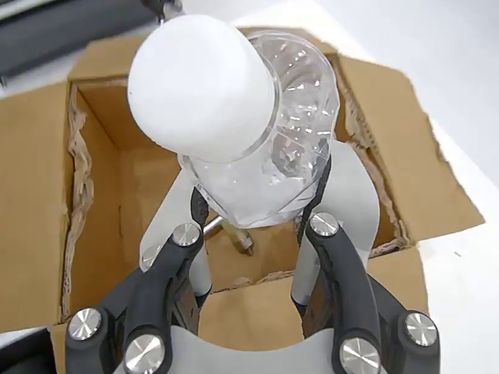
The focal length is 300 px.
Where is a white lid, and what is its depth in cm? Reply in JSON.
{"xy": [198, 87], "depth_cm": 6.8}
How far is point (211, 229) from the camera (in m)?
0.394
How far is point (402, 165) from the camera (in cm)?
31.2
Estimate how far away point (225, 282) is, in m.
0.376
